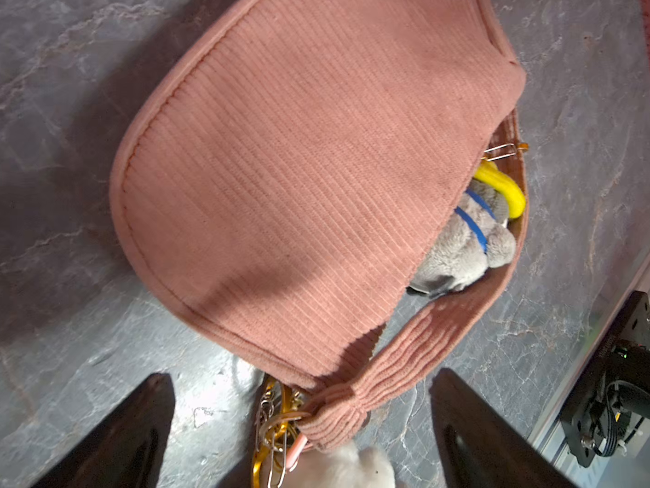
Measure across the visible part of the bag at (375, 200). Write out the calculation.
Physical size ≈ 17.6 cm
Edge pixels: (224, 14), (475, 323)
Size in pixels = √((475 − 224)² + (323 − 14)²) = 398 px
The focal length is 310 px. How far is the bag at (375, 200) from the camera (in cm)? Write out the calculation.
Distance = focal length × physical size ÷ size in pixels = 310 × 17.6 ÷ 398 = 13.7 cm
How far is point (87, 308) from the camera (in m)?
0.129
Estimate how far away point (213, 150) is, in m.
0.122
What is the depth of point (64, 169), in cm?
12.5
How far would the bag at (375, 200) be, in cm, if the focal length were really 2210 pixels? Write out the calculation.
Distance = focal length × physical size ÷ size in pixels = 2210 × 17.6 ÷ 398 = 97.7 cm
